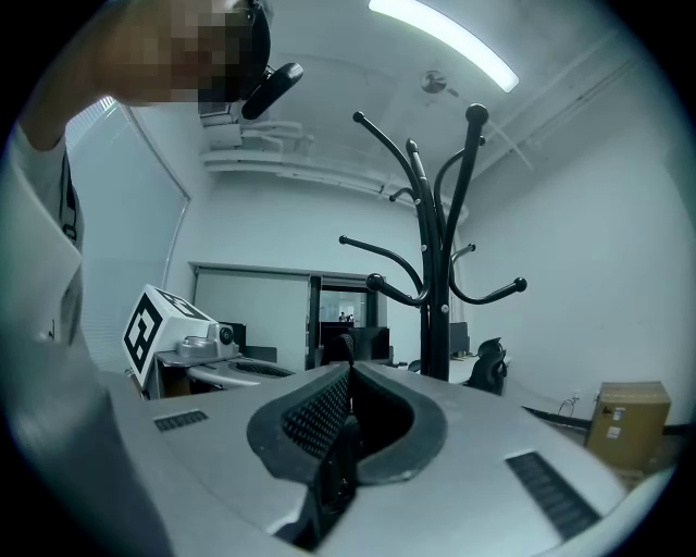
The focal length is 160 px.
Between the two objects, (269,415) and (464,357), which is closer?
(269,415)

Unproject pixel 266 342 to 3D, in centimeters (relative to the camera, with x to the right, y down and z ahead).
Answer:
(-88.8, 68.7, 154.9)

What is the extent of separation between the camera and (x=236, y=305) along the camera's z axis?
152.1 centimetres

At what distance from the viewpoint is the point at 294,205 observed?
1827mm

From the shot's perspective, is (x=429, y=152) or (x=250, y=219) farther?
(x=429, y=152)

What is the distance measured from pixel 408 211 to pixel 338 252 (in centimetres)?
132.1

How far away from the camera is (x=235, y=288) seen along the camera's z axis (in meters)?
1.548

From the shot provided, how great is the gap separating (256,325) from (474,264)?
9.985ft

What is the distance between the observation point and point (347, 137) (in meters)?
1.814

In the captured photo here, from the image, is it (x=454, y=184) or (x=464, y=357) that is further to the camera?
(x=454, y=184)

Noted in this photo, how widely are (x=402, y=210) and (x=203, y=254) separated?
2.644 m

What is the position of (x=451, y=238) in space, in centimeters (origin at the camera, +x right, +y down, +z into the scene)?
(13.7, -5.2, 20.1)

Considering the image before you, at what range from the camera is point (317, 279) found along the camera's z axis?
1910 millimetres

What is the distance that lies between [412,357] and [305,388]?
7.057 ft

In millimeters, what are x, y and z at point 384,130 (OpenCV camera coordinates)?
(440, -1959, 1729)

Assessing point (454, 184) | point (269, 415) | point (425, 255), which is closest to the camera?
point (269, 415)

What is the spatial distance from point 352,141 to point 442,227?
2.400 metres

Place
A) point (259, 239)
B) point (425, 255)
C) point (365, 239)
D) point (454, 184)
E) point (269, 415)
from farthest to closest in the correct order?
point (454, 184) > point (365, 239) > point (259, 239) > point (425, 255) > point (269, 415)

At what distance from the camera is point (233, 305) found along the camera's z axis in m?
1.511

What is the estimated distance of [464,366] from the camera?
1519 millimetres

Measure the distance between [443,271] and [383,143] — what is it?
277 millimetres

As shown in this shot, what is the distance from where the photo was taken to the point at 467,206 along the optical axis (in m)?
2.308

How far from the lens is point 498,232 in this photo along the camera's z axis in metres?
1.797
